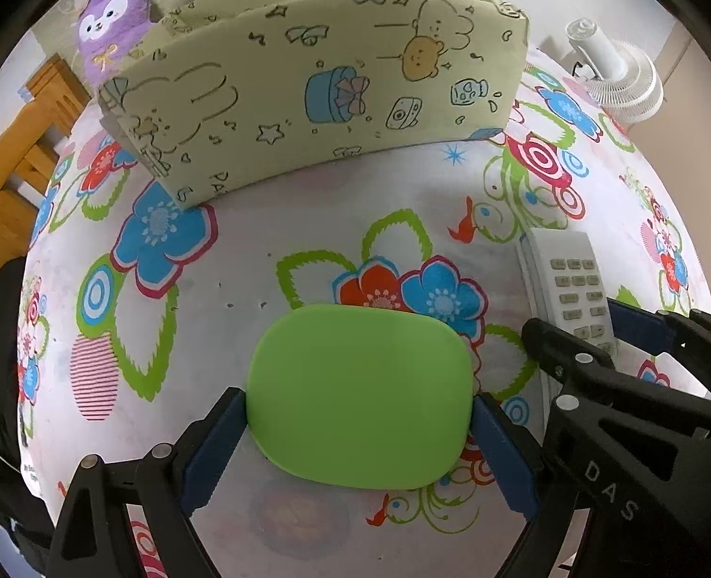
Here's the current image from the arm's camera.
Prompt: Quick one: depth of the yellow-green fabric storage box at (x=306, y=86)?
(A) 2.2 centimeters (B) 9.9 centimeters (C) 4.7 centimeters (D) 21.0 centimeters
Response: B

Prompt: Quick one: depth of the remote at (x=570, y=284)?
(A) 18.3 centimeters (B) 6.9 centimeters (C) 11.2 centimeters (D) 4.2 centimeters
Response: C

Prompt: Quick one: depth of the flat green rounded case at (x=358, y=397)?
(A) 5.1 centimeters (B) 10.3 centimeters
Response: B

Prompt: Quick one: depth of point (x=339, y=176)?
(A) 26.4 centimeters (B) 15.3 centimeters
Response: B

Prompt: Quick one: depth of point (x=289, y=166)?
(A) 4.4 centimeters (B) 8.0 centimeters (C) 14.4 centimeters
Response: C

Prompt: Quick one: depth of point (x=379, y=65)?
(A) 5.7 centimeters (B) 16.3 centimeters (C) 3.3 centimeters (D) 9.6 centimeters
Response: D

